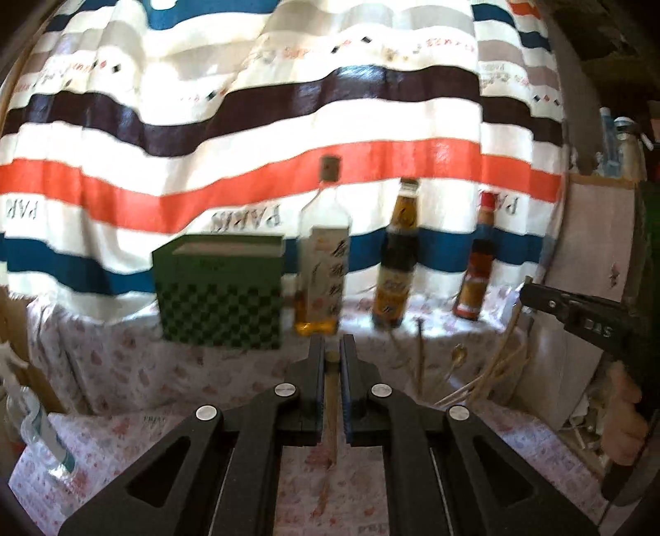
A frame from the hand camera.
Find the distance between the printed cover at (124, 371) and the camera. Answer in m. Roughly is fine.
Answer: Somewhere near 0.32 m.
Give a pixel on the striped cloth, and its distance along the optical axis in m.
Answer: (289, 136), 0.34 m
